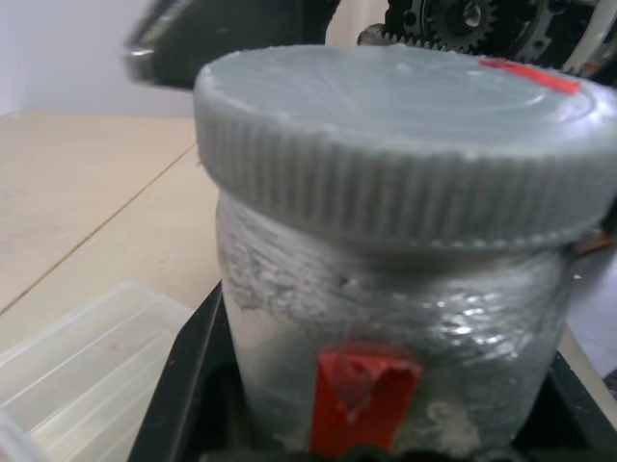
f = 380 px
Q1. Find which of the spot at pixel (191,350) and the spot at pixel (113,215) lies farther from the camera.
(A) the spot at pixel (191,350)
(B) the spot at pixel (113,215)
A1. B

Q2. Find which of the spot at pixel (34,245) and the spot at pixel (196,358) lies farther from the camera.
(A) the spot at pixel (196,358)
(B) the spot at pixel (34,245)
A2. B

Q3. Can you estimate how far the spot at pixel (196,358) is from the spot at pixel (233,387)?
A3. 0.008 m

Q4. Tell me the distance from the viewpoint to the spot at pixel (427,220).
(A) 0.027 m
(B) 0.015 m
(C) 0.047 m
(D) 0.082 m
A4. C

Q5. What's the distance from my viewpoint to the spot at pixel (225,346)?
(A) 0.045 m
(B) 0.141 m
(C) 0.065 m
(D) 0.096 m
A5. C

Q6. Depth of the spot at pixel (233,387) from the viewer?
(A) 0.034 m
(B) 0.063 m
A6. B

